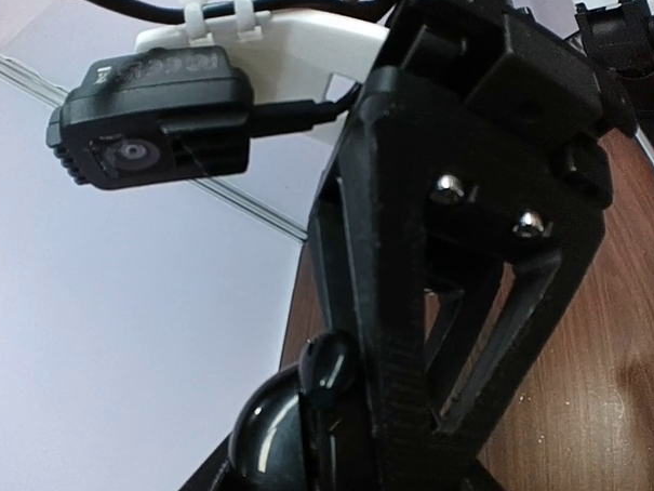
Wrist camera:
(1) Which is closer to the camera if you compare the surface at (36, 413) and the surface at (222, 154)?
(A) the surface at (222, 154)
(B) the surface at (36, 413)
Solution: A
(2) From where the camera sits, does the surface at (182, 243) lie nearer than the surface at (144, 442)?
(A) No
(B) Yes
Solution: A
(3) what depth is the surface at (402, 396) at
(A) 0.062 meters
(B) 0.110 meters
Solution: A
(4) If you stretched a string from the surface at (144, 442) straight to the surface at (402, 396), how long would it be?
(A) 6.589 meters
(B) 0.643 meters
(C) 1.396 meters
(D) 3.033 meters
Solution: B
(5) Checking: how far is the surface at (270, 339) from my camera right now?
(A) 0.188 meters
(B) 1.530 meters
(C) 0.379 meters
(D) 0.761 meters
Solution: D
